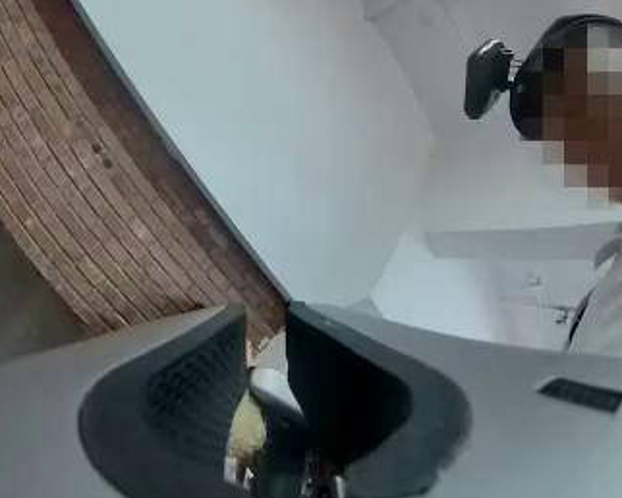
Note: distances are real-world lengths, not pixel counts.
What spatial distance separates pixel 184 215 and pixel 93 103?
57.4 centimetres

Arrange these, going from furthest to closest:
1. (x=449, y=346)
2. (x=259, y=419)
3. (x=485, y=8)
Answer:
(x=485, y=8)
(x=259, y=419)
(x=449, y=346)

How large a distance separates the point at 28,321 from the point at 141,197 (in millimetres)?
604

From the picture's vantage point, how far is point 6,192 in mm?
665

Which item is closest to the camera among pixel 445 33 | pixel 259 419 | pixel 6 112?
pixel 259 419

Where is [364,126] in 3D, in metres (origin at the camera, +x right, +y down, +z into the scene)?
(0.320, -0.681, 1.563)

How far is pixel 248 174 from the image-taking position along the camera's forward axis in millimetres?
1123

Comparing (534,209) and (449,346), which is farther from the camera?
(534,209)

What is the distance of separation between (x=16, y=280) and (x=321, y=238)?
1187 millimetres

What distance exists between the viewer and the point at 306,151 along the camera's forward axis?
51.25 inches

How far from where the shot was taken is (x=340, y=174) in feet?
4.783

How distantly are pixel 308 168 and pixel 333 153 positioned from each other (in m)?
0.193

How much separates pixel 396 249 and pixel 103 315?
4.311ft

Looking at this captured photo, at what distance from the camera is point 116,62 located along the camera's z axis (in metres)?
0.739

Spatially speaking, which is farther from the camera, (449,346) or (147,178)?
(147,178)

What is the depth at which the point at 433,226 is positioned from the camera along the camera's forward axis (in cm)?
163.2

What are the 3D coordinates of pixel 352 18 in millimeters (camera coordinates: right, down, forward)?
(322, -1437, 1489)

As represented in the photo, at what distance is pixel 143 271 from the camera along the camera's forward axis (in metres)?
1.028

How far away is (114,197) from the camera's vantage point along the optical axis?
0.922m

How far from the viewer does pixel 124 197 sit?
3.099ft

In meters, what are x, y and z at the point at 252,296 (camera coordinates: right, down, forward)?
(-0.265, 0.223, 1.357)

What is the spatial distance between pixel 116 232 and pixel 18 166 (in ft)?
1.418
